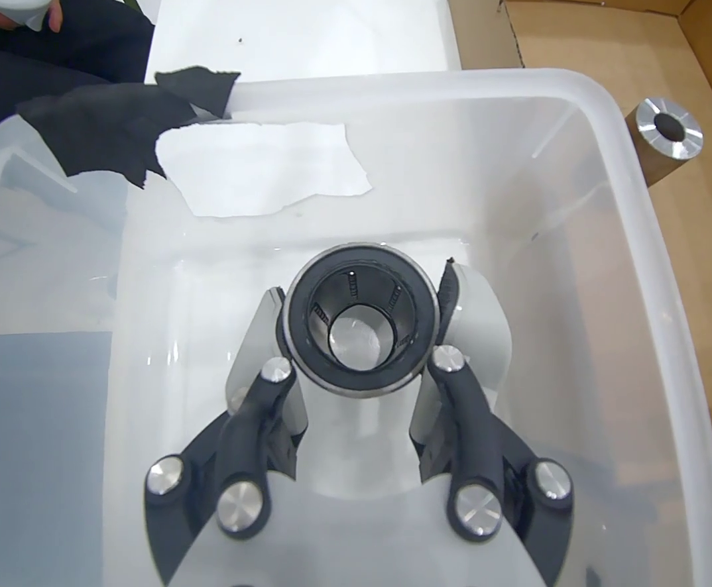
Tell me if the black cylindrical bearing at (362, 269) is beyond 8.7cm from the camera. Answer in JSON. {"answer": true}
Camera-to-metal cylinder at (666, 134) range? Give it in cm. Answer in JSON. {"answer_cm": 13.7}
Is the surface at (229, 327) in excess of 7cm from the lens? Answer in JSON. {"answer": true}
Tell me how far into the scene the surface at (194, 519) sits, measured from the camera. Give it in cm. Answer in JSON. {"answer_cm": 6.4}
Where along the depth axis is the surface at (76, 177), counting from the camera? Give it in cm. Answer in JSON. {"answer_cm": 11.3}
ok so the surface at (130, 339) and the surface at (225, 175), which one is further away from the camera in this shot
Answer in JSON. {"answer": "surface at (130, 339)"}
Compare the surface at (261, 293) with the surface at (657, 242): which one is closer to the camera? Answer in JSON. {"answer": "surface at (657, 242)"}
